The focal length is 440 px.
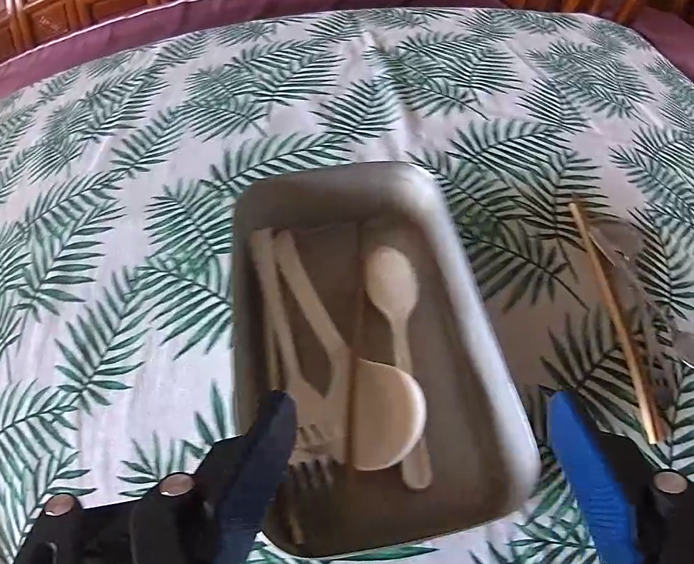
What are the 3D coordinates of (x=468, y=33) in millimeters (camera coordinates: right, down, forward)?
(147, -328, 496)

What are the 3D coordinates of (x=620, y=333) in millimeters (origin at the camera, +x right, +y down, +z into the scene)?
(176, 34, 244)

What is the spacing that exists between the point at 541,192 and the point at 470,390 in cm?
18.3

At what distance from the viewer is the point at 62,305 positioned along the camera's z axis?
28.0 cm

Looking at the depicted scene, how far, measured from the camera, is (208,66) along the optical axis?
46.0 centimetres

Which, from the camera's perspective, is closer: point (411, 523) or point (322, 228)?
point (411, 523)

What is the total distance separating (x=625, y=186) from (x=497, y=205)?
0.442 feet

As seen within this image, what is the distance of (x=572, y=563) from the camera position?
0.564 feet

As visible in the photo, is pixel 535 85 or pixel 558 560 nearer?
pixel 558 560

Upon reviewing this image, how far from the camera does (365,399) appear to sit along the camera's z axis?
21.5 centimetres

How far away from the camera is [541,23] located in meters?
0.530

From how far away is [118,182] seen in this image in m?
0.351

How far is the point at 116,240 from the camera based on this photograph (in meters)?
0.311

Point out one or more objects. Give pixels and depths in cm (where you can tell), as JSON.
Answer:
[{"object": "round table", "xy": [66, 238], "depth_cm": 31.4}, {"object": "wooden chopstick", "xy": [623, 334], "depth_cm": 24.3}, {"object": "clear plastic utensil", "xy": [627, 255]}, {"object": "grey metal tray", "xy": [474, 298], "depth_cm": 21.0}, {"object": "white spoon", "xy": [395, 288], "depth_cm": 25.9}]

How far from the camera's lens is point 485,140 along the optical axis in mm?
359

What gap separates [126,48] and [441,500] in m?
1.014

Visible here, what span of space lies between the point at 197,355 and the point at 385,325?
0.379ft

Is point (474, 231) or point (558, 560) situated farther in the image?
point (474, 231)
